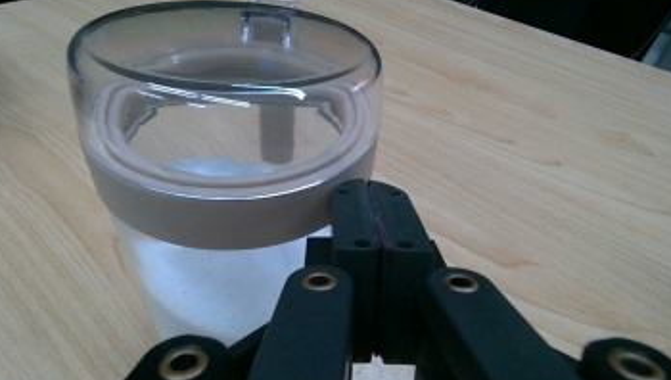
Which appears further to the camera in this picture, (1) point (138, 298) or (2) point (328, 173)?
(1) point (138, 298)

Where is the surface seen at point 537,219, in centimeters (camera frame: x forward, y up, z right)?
(22.9, -1.6, 11.1)

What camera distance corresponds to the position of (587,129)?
0.307m

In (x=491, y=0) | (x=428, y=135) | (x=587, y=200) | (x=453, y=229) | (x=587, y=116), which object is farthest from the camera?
(x=491, y=0)

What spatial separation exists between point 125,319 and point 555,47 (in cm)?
44.3

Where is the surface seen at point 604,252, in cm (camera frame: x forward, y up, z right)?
(21.5, -3.2, 13.9)

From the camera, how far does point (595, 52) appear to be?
42.0cm

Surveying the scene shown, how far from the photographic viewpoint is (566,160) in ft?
0.901

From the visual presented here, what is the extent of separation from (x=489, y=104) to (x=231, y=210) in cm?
27.4

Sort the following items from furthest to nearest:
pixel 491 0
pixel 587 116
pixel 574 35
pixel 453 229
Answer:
pixel 491 0 → pixel 574 35 → pixel 587 116 → pixel 453 229

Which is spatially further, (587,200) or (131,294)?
(587,200)

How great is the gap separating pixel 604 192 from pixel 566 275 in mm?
82

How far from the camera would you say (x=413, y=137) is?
0.906ft

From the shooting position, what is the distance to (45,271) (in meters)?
0.174

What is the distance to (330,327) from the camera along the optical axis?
0.061 metres

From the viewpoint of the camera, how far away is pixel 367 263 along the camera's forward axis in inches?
3.11

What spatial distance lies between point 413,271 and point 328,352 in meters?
0.028

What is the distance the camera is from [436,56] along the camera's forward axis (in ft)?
1.232

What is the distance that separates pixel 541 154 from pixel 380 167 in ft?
0.372

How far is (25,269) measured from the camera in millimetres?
173

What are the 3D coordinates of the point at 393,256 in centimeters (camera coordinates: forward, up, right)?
(7.8, -1.2, 1.1)

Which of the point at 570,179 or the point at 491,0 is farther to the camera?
the point at 491,0

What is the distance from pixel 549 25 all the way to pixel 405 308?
5.453 ft
